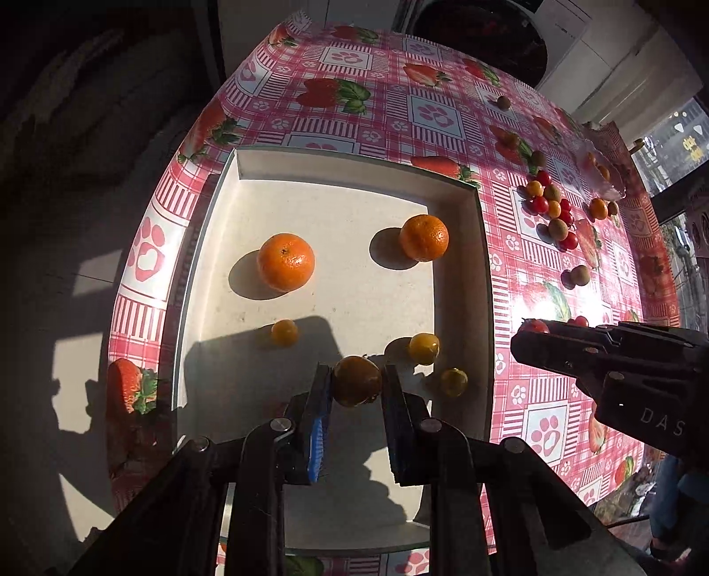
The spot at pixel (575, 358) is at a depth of 0.10 meters.
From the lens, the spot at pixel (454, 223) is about 0.24 meters away.
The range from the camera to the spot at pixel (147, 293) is 0.16 meters.
